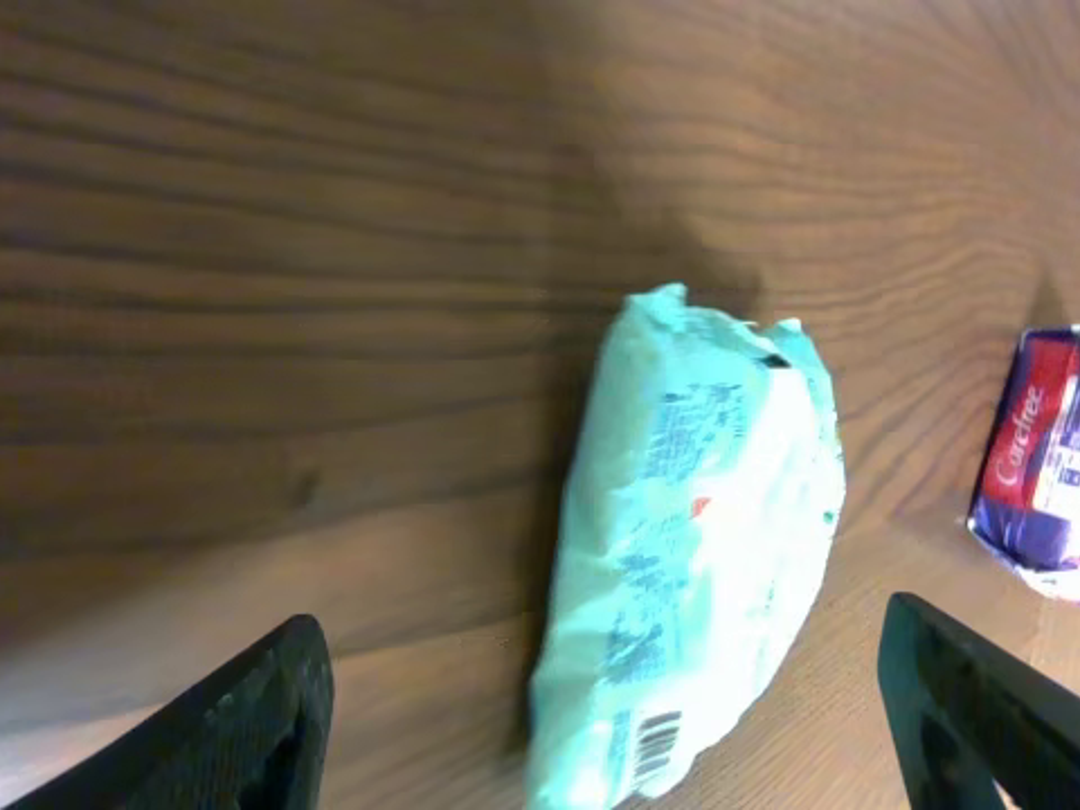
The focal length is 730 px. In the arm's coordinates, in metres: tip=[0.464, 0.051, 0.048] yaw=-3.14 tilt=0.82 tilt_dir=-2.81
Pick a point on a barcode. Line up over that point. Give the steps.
Barcode: pixel (662, 727)
Where the gripper would land: (375, 554)
Offset right in the image: about 0.041 m
Offset up in the image: about -0.038 m
Image right, in the arm's axes = (cos(yaw), sin(yaw)) = (cos(-3.14), sin(-3.14)) = (-1.000, -0.002)
Image up, in the arm's axes = (-sin(yaw), cos(yaw)) = (0.002, -1.000)
Move = offset right * image right + offset up * image up = 0.041 * (-1.000, -0.002) + (-0.038) * (0.002, -1.000) = (-0.041, 0.038) m
Target = tip + move = (0.464, 0.051) + (-0.041, 0.038) = (0.423, 0.089) m
Length of the move = sqrt((-0.041)^2 + 0.038^2) = 0.056 m
Already lined up (within 0.02 m)? 0.056 >= 0.02, so no
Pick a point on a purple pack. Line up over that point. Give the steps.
Purple pack: pixel (1076, 475)
Where the gripper would land: (375, 554)
Offset right in the image: about 0.362 m
Offset up in the image: about -0.052 m, after correcting for the viewing angle (in raw pixels, the point is above the landing spot)
Image right, in the arm's axes = (cos(yaw), sin(yaw)) = (cos(-3.14), sin(-3.14)) = (-1.000, -0.002)
Image up, in the arm's axes = (-sin(yaw), cos(yaw)) = (0.002, -1.000)
Move = offset right * image right + offset up * image up = 0.362 * (-1.000, -0.002) + (-0.052) * (0.002, -1.000) = (-0.362, 0.051) m
Target = tip + move = (0.464, 0.051) + (-0.362, 0.051) = (0.102, 0.102) m
Length of the move = sqrt((-0.362)^2 + 0.051^2) = 0.366 m
Already lined up (within 0.02 m)? 0.366 >= 0.02, so no
